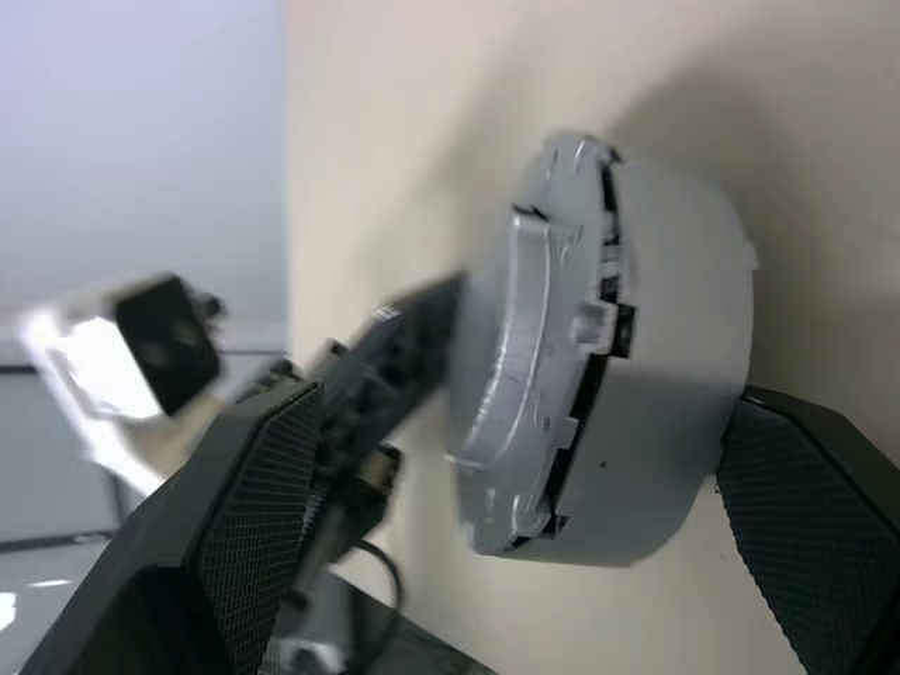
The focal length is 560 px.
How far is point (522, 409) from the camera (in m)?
0.090
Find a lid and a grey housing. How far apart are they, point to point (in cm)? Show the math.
Lid: pixel (513, 364), depth ≈ 8.9 cm
Grey housing: pixel (619, 353), depth ≈ 7.9 cm
Gap across the image ≈ 1.4 cm
Depth gap = 8.9 − 7.9 = 1.0 cm
Distance = √(gap across the image² + depth gap²) = √(1.4² + 1.0²) = 1.7 cm
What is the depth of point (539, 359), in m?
0.088
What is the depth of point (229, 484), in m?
0.065
